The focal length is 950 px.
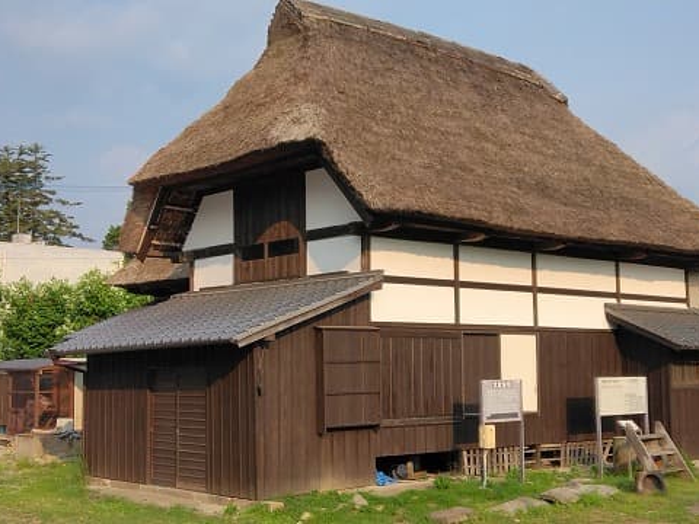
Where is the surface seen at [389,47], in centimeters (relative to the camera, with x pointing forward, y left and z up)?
(1933, -81, 437)

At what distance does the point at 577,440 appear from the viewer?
18291 millimetres

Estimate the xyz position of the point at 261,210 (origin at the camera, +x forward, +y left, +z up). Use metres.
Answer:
(17.08, 1.58, 0.93)

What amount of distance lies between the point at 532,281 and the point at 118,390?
306 inches

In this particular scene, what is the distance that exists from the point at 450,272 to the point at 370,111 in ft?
10.5

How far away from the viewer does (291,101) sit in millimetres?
16304

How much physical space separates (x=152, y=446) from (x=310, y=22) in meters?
8.42

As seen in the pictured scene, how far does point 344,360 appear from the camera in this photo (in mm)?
14395

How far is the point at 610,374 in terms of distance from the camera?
62.9ft

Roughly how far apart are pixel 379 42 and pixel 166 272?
262 inches

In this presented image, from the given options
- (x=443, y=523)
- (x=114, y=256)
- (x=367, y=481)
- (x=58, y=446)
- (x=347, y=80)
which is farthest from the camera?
(x=114, y=256)

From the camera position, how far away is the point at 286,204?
653 inches

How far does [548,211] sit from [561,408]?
12.6 ft

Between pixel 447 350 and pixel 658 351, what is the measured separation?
5220 mm

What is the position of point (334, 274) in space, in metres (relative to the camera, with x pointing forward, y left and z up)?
(15.57, 0.25, -0.20)

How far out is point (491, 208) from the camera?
16018 millimetres

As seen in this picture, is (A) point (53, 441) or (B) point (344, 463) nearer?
(B) point (344, 463)

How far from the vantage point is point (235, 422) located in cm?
1387

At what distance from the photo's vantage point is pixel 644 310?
1990cm

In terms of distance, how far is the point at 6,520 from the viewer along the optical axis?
524 inches

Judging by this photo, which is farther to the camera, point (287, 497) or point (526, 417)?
point (526, 417)

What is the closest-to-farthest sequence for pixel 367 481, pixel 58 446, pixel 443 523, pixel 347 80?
pixel 443 523 → pixel 367 481 → pixel 347 80 → pixel 58 446

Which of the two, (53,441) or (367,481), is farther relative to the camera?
(53,441)
